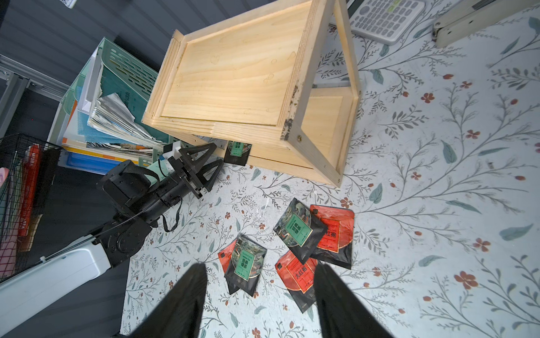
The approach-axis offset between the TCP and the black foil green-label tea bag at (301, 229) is 8 inches.
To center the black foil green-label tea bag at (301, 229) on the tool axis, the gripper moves 3 inches right and 7 inches down.
